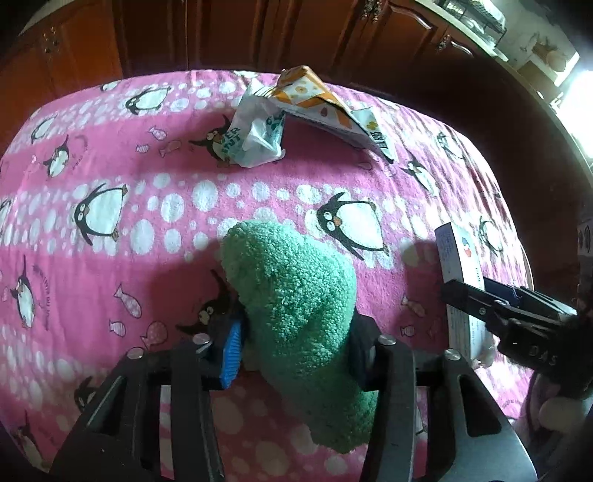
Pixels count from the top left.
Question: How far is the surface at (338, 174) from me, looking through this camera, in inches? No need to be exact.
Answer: ~7 inches

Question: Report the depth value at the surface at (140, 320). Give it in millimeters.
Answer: ~107 millimeters

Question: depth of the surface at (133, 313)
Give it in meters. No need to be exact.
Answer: ~0.11 meters

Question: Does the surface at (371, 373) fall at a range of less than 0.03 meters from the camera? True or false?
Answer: False

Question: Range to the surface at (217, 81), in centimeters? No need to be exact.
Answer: ~20 centimeters

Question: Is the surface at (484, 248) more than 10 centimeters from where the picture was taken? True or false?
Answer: True

